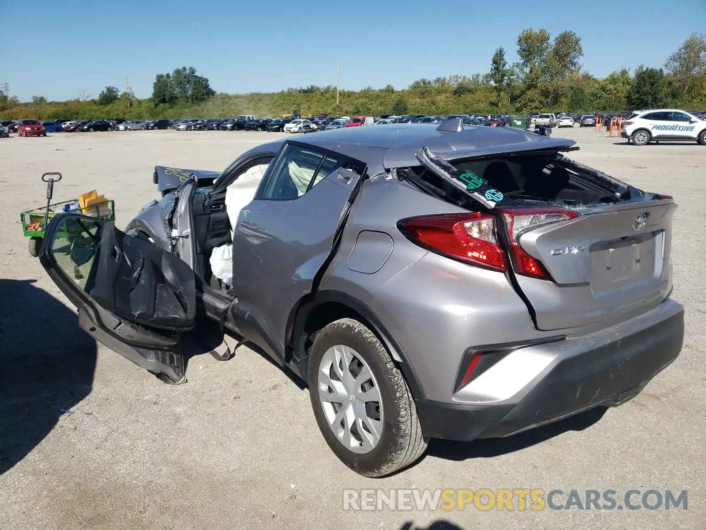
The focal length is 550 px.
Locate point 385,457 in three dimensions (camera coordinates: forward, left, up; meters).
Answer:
(2.63, -0.15, -0.92)

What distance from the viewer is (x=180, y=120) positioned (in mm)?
68812

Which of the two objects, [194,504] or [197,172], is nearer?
[194,504]

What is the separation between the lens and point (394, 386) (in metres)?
2.49

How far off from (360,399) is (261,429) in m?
0.91

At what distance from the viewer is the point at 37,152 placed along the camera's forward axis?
27.5 m

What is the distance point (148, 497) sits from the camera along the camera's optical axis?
2744 mm

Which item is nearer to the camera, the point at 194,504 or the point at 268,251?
the point at 194,504

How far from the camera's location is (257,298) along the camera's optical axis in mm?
3516

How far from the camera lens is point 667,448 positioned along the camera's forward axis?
3.05m

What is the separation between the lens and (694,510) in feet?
8.45

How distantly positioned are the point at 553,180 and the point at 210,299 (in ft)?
8.45

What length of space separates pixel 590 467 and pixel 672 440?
0.60 metres

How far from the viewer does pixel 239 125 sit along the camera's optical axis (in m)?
61.6

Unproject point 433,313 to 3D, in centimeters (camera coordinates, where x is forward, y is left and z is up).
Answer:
(231, -34, -20)

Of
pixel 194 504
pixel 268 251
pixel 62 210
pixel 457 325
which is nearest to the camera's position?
pixel 457 325

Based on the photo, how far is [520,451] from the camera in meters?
3.07

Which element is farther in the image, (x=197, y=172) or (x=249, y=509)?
(x=197, y=172)

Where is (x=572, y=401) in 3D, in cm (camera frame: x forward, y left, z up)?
(241, -96, -60)

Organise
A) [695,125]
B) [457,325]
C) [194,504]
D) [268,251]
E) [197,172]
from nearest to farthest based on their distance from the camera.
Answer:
[457,325] → [194,504] → [268,251] → [197,172] → [695,125]

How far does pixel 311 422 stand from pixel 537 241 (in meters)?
1.83

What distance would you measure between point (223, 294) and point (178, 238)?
0.73 meters

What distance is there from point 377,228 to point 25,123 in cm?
5672
